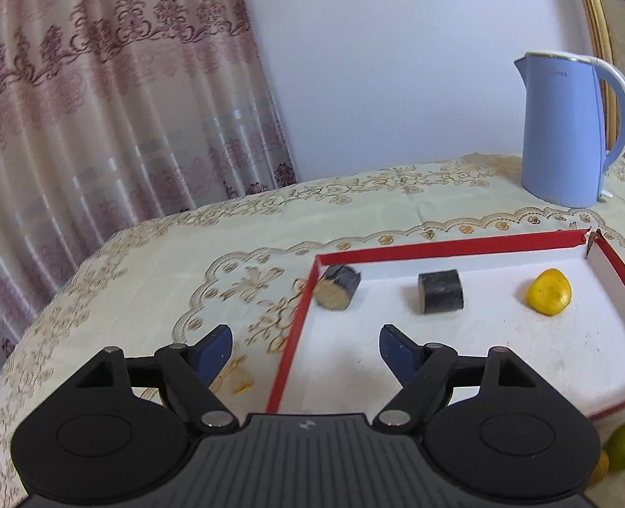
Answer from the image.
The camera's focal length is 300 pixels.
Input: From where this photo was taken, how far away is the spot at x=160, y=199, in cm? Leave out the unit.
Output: 89.4
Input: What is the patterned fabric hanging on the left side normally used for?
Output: It is a curtain, normally used to cover a window and block light or give privacy.
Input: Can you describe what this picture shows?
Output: A dark gripper reaches over a table with a patterned cloth, where a shallow open box holds two short dark cylindrical pieces and a rounded fruit-like item, with a jug and a curtain behind it.
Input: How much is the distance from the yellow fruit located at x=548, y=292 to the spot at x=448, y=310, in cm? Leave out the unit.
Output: 9.5
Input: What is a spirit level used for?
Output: It is used to check whether a surface is perfectly horizontal or vertical.
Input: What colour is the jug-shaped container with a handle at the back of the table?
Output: Light blue
